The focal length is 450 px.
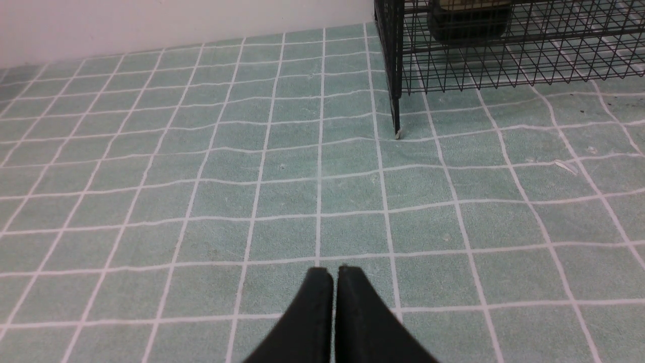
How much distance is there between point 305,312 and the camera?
0.296 feet

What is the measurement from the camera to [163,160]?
0.377 m

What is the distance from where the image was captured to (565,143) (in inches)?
13.87

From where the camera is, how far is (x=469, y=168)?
34.0 cm

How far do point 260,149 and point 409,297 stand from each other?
7.08 inches

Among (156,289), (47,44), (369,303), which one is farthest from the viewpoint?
(47,44)

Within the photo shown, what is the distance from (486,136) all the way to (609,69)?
161 mm

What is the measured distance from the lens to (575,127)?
36.6cm

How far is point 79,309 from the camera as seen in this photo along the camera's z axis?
0.903 feet

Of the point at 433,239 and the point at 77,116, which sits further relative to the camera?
the point at 77,116

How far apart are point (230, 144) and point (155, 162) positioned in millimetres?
62

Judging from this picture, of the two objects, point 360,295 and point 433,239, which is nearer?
point 360,295

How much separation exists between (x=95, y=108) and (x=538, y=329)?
0.426 m

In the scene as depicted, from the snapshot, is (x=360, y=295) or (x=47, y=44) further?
(x=47, y=44)

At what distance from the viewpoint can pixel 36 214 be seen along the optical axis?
34.1 cm

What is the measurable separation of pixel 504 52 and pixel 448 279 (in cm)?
27.8

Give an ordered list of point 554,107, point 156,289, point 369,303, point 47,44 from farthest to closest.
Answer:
1. point 47,44
2. point 554,107
3. point 156,289
4. point 369,303

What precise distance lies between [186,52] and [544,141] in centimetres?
38.5

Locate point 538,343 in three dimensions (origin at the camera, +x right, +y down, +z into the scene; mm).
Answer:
(112, 82, 238)

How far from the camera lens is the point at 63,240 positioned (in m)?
0.319

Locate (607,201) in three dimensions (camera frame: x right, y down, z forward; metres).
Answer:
(0.190, 0.010, 0.306)

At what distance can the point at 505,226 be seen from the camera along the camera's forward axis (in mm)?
297

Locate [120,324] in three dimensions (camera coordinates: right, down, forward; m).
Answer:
(-0.118, 0.080, 0.266)
